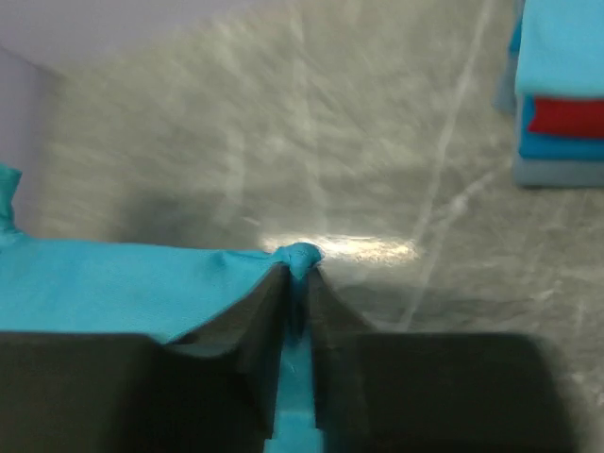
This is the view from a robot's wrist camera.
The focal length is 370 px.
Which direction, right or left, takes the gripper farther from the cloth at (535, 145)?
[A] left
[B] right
[A]
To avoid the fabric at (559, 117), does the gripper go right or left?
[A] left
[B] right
[A]
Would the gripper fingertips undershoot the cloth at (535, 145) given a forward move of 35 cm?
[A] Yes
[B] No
[B]
